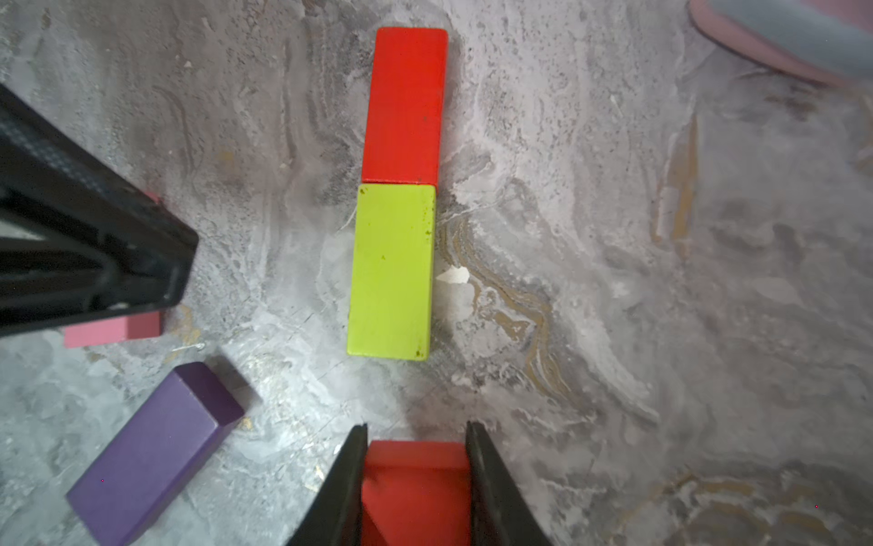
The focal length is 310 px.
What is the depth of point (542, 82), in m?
0.130
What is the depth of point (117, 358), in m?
0.134
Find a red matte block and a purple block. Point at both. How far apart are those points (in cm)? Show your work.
Red matte block: at (407, 86), depth ≈ 12.0 cm
Purple block: at (189, 414), depth ≈ 11.3 cm
Offset in the image plane ≈ 14.2 cm
Depth offset = 12.0 − 11.3 = 0.7 cm
Straight-line distance = √(offset in the image plane² + depth offset²) = √(14.2² + 0.7²) = 14.2 cm
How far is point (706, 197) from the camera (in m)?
0.119
